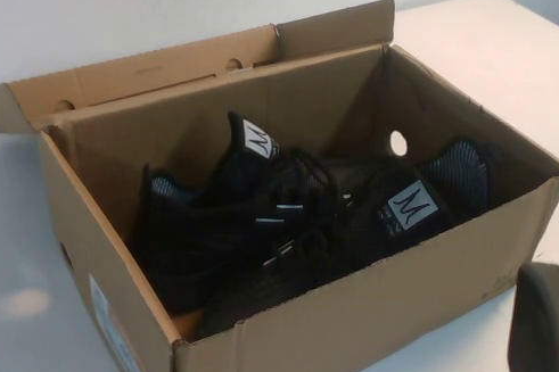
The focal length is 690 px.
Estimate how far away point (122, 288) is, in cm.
40.6
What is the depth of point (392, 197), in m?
0.488
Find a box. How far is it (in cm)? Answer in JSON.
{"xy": [321, 80], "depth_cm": 62.0}
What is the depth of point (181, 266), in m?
0.508
